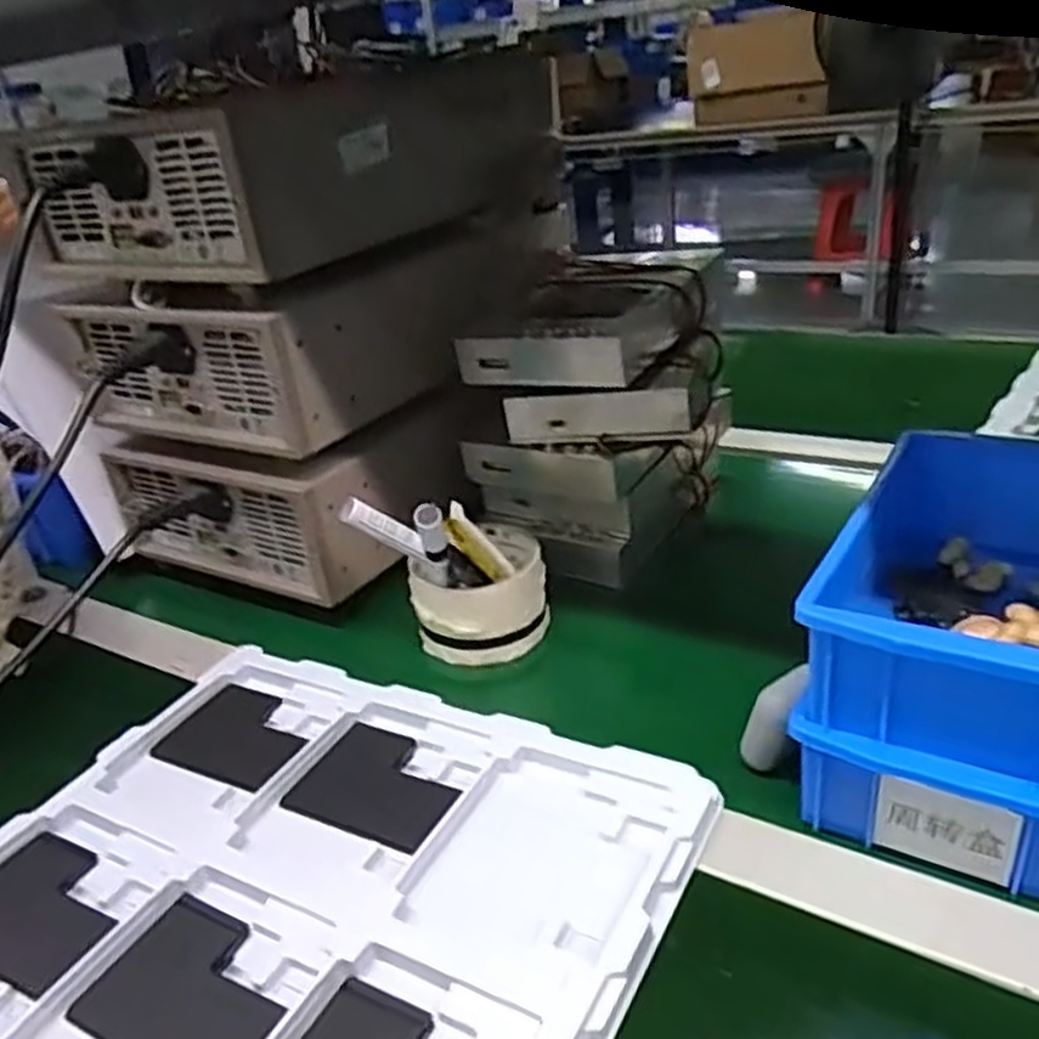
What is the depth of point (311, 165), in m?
0.580
